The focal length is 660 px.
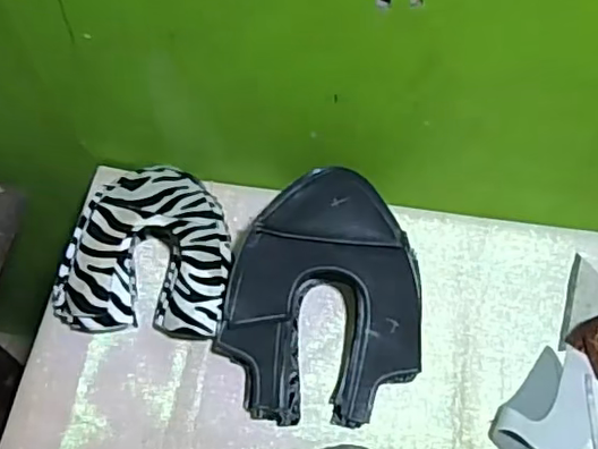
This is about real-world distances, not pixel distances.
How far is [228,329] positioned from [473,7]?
0.363 meters

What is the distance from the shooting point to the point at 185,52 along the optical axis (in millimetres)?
601

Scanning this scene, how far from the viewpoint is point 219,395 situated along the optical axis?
2.141 ft

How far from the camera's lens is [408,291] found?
641 mm

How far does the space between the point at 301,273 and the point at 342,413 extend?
0.138 metres

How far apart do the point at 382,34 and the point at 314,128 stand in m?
0.144

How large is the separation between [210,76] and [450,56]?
224mm

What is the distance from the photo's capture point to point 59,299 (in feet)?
2.172

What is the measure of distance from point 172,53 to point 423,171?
279 millimetres

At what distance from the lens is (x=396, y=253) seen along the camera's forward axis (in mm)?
643

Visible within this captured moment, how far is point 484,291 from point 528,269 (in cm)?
5.8

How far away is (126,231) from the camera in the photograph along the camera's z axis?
66.3 cm

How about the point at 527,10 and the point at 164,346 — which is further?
the point at 164,346

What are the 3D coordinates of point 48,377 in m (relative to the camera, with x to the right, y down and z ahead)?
(-0.247, 0.150, 0.657)

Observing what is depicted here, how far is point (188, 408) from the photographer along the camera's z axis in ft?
2.133

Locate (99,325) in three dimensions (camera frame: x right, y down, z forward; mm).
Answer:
(-194, 98, 647)

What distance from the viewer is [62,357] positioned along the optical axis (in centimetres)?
66.4

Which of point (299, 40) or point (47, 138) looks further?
point (47, 138)

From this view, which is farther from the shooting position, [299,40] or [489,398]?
[489,398]

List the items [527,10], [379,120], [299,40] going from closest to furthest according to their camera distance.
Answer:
1. [527,10]
2. [299,40]
3. [379,120]

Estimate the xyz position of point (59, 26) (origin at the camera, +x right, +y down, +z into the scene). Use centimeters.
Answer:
(-21.4, -17.6, 59.5)

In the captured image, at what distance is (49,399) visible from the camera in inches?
25.50

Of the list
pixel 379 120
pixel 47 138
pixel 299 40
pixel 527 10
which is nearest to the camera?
pixel 527 10
